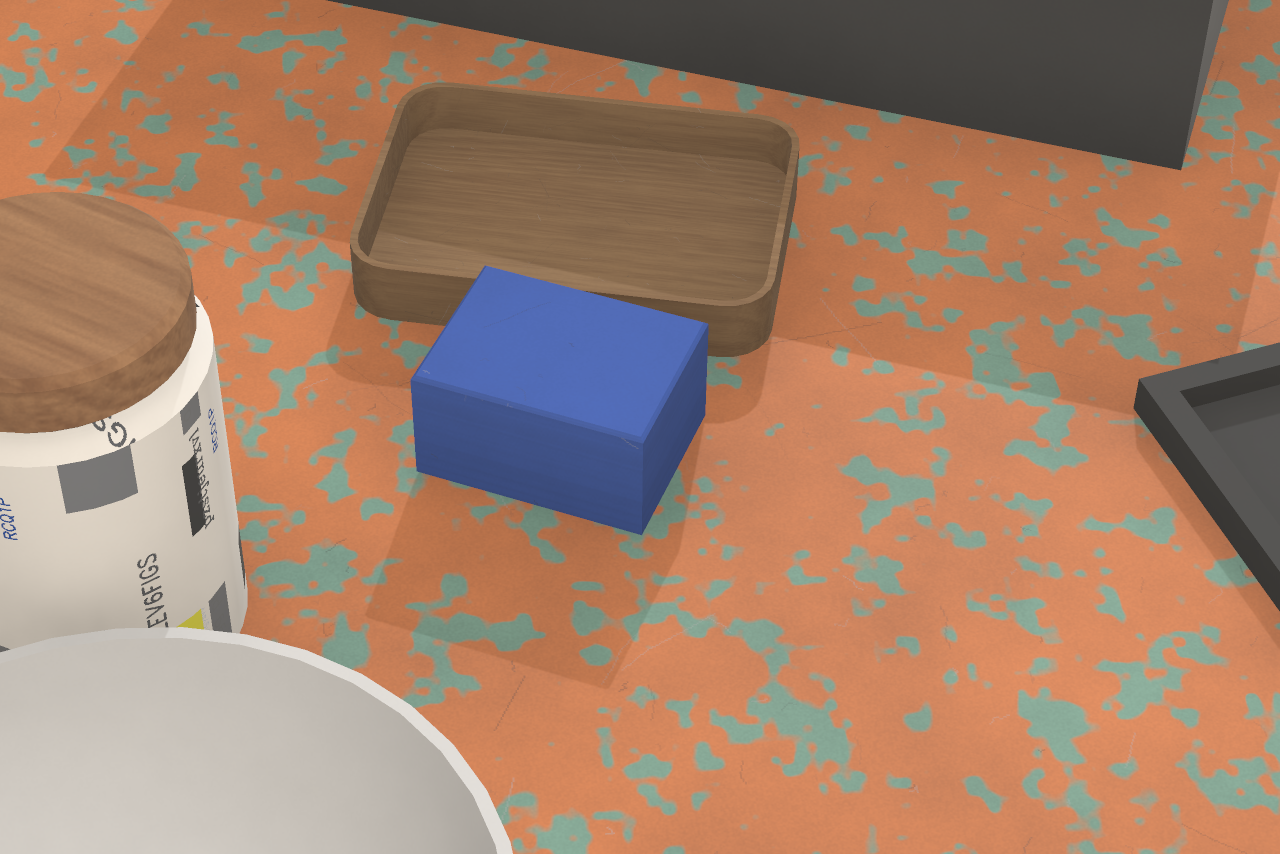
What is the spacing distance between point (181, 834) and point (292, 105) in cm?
26.6

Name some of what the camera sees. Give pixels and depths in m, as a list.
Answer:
- tray (579,206): 0.737 m

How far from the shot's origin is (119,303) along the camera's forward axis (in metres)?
0.552

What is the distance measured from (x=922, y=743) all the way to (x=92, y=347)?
20.4 centimetres

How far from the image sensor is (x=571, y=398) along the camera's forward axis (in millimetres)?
639

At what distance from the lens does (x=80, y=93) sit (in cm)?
77.6

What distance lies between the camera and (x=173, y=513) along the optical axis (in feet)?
1.879

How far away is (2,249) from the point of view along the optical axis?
0.564m

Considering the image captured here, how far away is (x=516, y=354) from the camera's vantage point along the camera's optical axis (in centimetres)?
65.0

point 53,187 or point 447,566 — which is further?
point 53,187

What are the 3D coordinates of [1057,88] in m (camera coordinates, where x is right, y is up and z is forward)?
(0.115, 0.093, 0.750)

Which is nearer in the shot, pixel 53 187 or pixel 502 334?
pixel 502 334

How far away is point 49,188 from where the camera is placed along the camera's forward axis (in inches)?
29.33

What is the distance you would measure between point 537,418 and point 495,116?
14.6 cm

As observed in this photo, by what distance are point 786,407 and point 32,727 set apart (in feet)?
0.697

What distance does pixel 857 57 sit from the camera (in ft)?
2.505

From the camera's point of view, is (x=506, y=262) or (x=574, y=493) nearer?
(x=574, y=493)

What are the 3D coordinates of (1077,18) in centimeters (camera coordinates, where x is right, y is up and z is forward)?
(11.8, 11.0, 73.2)
